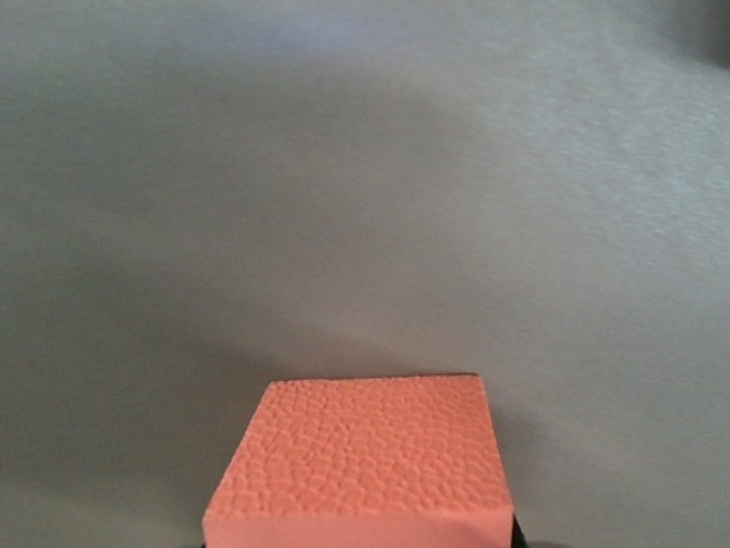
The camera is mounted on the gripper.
For the spot at pixel (367, 527) and the spot at pixel (407, 137), which is farther from the camera? Tell me briefly.
The spot at pixel (407, 137), I'd say.
Compute the depth of the spot at pixel (134, 514) in camera coordinates. Tell me briefly.
Depth: 182 mm.
Determine whether the spot at pixel (481, 258) is positioned at a distance of less than 90 mm from the camera.
No
How far is the spot at pixel (75, 21) to the spot at pixel (407, 137)? Tell me briefly.
About 85 mm apart.
I want to know how far the spot at pixel (75, 21) is from the camera. Answer in a sentence.
That's 147 mm.
Distance, the spot at pixel (481, 258) to the spot at pixel (367, 527)? Tell me briefly.
Approximately 76 mm.
what is distance between the spot at pixel (452, 195) and the spot at pixel (134, 514)
Tell me briefly.
Straight line: 137 mm.
Looking at this photo, what's the depth of the spot at pixel (452, 195)? Tell me briefly.
Roughly 150 mm from the viewpoint.
